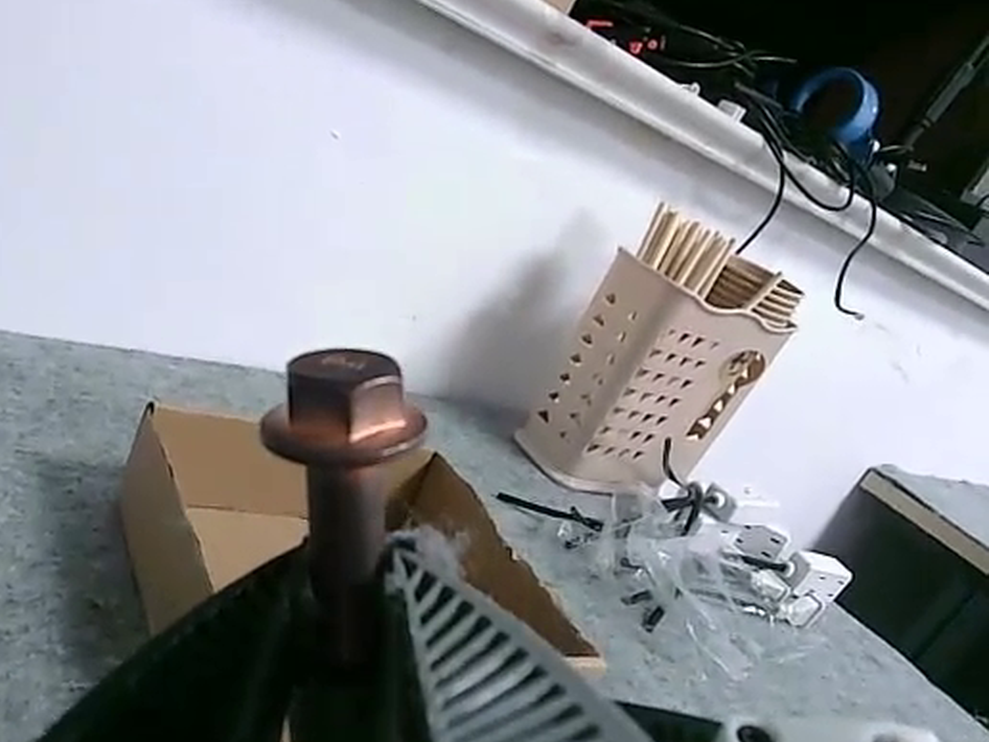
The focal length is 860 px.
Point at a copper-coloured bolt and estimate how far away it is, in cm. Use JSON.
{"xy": [344, 422], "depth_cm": 11.3}
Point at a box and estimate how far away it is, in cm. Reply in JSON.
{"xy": [211, 505], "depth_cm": 39.2}
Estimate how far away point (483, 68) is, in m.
0.524
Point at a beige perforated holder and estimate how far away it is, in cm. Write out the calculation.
Position in the image: (664, 365)
Endpoints: (595, 487), (701, 300)
Span in pixels = sqrt((701 - 595)^2 + (487 - 300)^2) = 215 px
True span: about 15.2 cm
Distance from the camera = focal length * true span / span in pixels = 860 * 15.2 / 215 = 60.8 cm
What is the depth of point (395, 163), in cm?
52.9
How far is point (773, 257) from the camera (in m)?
0.732
